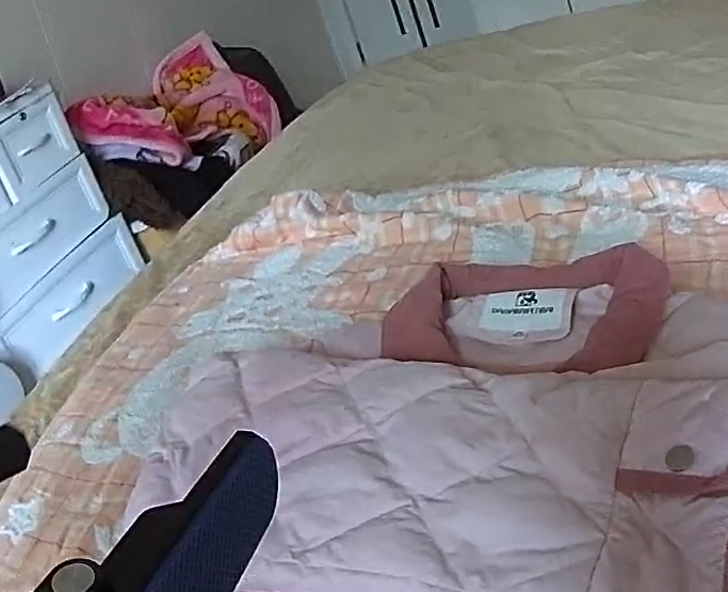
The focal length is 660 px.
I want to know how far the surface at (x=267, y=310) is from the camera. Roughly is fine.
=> ~29 in.
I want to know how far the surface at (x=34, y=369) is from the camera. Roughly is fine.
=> ~59 in.
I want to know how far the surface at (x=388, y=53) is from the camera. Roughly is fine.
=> ~135 in.
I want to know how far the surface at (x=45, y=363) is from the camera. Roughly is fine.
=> ~60 in.
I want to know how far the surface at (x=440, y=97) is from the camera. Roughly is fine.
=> ~49 in.
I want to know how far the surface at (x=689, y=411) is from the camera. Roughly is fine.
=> ~12 in.
